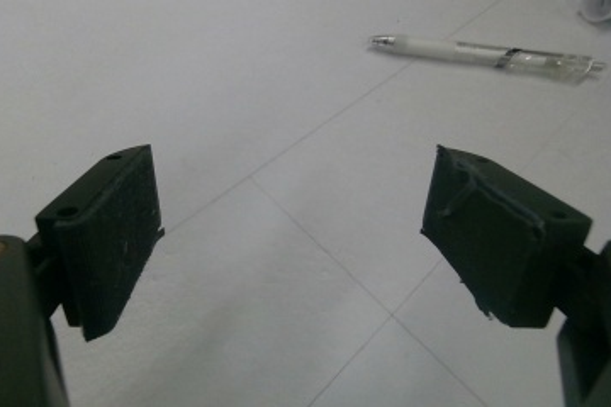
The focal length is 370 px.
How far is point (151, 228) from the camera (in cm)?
10.3
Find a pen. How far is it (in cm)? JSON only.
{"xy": [564, 66], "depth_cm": 23.7}
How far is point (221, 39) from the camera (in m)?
0.240
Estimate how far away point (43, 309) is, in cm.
6.4
